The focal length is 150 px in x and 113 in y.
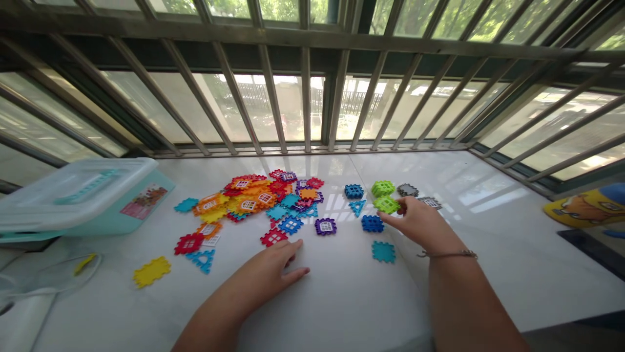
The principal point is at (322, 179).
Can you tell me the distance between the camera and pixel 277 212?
1.376ft

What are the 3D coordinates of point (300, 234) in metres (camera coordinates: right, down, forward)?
(-0.054, 0.184, 0.380)

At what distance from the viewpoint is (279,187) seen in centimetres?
48.3

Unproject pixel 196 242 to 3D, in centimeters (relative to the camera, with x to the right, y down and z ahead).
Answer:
(-29.0, 19.7, 35.0)

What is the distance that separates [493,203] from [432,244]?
82.4cm

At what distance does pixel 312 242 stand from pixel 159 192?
0.468 meters

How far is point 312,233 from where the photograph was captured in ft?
1.252

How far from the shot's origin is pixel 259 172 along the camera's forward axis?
0.687 meters

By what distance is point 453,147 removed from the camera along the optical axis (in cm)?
74.3

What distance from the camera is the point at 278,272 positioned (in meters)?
0.250

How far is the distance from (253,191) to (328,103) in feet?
1.535

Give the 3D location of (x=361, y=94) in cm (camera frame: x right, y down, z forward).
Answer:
(182.7, -513.4, 696.7)

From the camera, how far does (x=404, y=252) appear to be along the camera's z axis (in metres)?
0.359

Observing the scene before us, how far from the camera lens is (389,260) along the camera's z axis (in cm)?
34.3

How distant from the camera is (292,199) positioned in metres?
0.445
